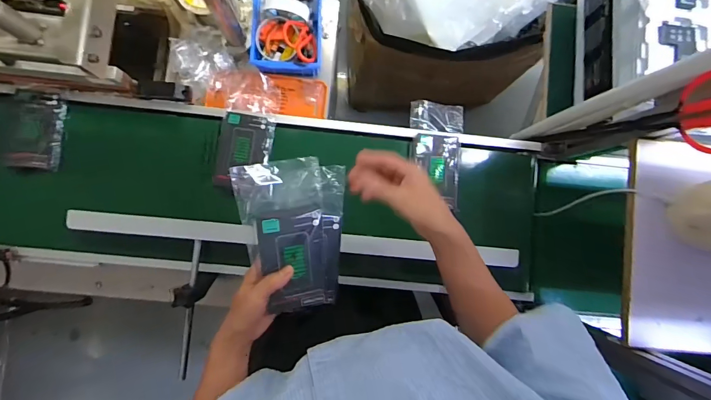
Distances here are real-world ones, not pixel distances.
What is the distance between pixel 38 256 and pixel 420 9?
0.934 m

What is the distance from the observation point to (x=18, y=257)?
67.4cm

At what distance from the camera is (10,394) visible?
127.1 centimetres

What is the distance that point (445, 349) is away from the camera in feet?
1.279

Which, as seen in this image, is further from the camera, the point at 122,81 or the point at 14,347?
the point at 14,347

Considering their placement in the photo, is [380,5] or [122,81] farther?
[380,5]

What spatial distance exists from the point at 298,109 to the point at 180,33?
268mm

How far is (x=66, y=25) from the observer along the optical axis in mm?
505

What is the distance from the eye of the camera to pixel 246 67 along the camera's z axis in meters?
0.784

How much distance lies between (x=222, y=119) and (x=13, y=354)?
1259 mm

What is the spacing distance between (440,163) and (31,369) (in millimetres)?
1549

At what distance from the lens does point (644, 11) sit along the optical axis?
1.954 feet

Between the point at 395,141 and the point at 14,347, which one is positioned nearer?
the point at 395,141

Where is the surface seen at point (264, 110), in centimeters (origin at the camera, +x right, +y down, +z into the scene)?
(-16.5, -16.2, 70.4)

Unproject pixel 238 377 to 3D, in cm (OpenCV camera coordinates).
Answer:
(-13.7, 20.7, 45.2)

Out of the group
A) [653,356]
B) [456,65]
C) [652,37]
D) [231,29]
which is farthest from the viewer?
[456,65]

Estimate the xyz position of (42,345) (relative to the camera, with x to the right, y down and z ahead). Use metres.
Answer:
(-1.099, 0.510, 1.361)

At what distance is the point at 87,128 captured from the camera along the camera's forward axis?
70.0 cm

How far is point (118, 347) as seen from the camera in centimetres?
156.4

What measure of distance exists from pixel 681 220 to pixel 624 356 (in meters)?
0.216

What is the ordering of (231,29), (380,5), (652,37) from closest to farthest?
(652,37) → (231,29) → (380,5)

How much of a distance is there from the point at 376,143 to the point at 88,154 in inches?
20.58

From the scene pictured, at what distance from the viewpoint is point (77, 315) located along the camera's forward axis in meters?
1.450
